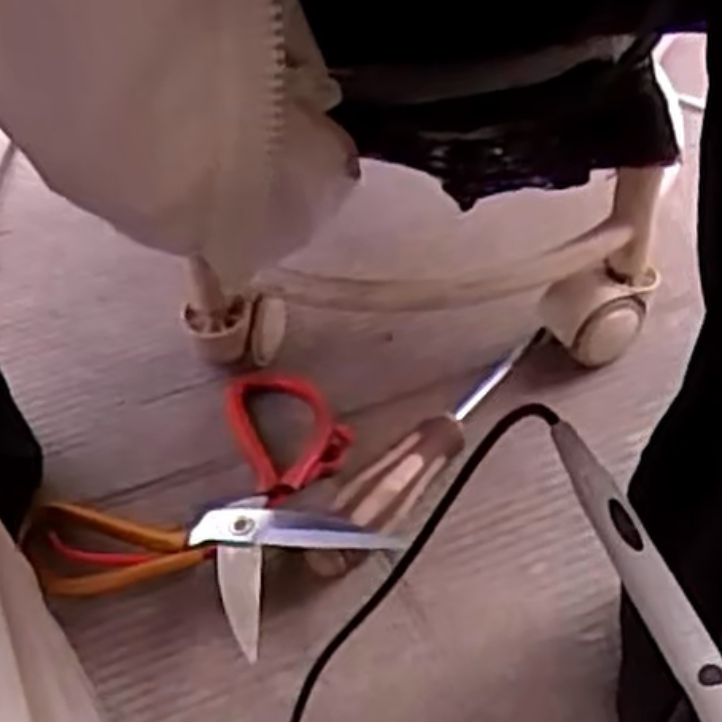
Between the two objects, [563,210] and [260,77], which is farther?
[563,210]

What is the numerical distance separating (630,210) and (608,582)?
19.6cm

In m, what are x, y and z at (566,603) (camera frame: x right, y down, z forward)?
(0.100, 0.118, 0.562)

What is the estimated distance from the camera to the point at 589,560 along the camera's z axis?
1.908ft

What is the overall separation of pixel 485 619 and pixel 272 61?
1.147ft

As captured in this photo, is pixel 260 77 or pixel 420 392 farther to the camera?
pixel 420 392

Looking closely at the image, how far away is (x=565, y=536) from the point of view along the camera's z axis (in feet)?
1.955

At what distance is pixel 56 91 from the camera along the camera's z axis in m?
0.252

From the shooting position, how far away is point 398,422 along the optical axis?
0.660 meters

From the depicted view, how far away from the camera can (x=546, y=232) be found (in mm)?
746

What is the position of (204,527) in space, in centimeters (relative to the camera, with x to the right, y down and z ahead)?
(-7.7, 8.2, 57.9)

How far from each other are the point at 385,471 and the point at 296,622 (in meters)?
0.088

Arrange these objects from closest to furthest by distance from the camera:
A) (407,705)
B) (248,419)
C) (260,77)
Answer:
1. (260,77)
2. (407,705)
3. (248,419)

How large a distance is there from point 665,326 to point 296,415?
8.72 inches

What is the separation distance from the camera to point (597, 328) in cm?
66.9

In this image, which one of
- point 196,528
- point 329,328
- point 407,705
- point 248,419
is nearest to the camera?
point 407,705

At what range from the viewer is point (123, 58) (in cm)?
25.4

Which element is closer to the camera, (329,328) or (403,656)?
(403,656)

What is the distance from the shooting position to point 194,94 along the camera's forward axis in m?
0.279

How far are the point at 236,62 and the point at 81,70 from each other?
38 millimetres

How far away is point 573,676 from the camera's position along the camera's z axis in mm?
533

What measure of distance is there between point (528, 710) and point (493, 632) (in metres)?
0.044

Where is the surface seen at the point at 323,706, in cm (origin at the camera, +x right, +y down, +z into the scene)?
(-1.7, 15.7, 52.5)
